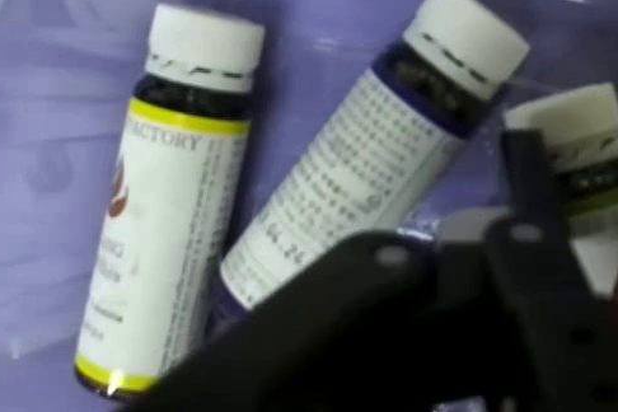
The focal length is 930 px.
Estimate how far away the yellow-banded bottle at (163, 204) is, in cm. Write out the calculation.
Physical size: about 2.3 cm
Edges: (113, 194), (229, 219)
Size in the image = sqrt((229 - 113)^2 + (219 - 194)^2) = 119 px
Distance from the camera = focal length * physical size / size in the image = 930 * 2.3 / 119 = 18.0 cm
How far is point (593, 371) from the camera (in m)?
0.09
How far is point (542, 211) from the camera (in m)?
0.13
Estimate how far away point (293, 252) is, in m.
0.18
